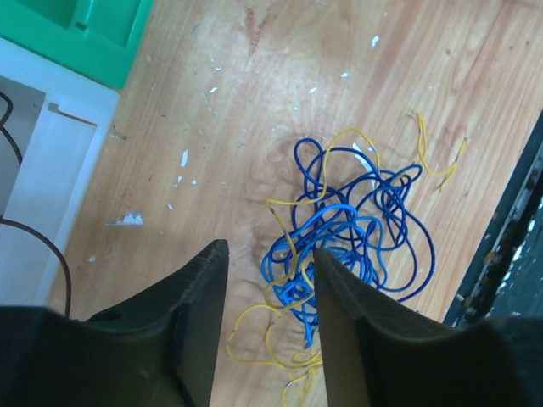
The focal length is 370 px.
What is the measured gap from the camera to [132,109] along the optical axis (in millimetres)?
180

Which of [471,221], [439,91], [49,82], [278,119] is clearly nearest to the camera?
[49,82]

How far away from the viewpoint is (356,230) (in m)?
0.22

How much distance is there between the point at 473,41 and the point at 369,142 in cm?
9.3

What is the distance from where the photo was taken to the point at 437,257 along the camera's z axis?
252 mm

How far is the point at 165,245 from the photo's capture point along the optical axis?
0.20 metres

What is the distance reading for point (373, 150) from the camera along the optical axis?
0.22 m

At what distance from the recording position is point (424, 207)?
24.0cm

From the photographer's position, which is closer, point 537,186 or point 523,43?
point 523,43

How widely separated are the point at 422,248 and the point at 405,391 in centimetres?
21.2

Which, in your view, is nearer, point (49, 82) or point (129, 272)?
point (49, 82)

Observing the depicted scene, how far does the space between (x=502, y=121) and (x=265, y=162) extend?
0.547 feet

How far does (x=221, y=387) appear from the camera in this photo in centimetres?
22.5

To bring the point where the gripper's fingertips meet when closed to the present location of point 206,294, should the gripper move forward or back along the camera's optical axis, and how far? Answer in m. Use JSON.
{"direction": "back", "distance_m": 0.053}

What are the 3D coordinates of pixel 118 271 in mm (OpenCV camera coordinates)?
(-81, 36, 193)

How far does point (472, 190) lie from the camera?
24.9cm

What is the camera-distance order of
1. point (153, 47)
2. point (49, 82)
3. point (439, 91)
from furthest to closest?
point (439, 91)
point (153, 47)
point (49, 82)

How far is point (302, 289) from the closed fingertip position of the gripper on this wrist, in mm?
79

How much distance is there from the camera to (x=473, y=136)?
24.0 centimetres

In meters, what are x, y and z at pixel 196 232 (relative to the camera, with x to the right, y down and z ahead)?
(-0.041, 0.016, 0.201)

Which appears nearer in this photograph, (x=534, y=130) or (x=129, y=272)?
(x=129, y=272)

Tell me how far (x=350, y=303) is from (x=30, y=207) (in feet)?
0.40

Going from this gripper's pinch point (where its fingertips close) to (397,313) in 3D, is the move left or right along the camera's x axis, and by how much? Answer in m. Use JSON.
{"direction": "right", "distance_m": 0.029}

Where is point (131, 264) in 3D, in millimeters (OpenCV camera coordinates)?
(-75, 33, 194)

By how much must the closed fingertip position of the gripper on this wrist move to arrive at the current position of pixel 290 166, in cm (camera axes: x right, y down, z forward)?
(1.1, -4.1, 5.9)

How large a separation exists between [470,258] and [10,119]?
11.34 inches

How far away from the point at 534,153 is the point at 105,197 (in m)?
0.29
